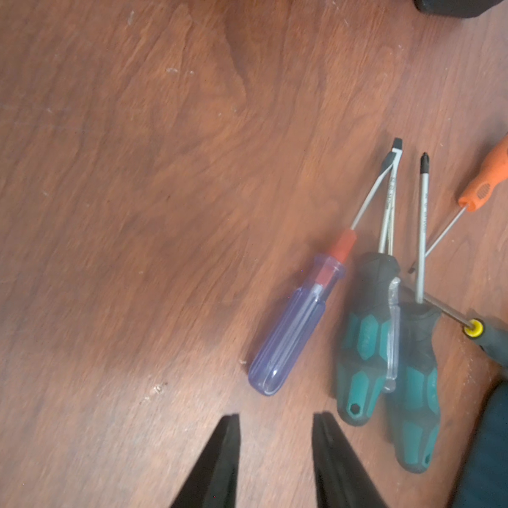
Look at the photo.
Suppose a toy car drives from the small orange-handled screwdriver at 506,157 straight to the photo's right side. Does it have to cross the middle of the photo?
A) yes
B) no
B)
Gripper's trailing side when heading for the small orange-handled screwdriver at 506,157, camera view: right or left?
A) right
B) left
B)
